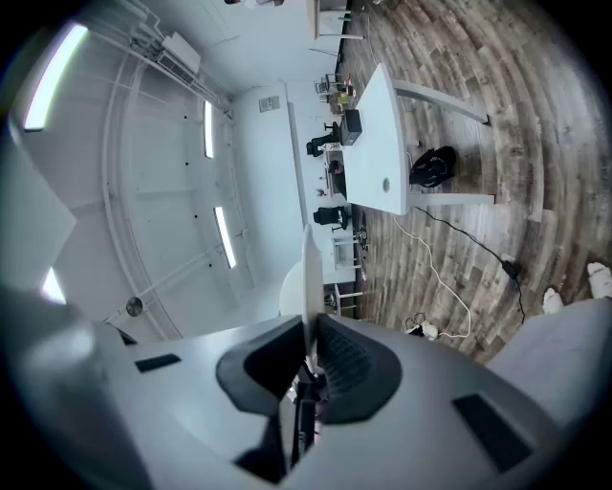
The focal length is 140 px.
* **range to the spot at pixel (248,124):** 251 centimetres
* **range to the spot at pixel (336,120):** 250 centimetres
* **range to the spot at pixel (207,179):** 214 centimetres
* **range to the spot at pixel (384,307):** 192 centimetres
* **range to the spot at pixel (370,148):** 52 centimetres
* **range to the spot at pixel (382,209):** 51 centimetres
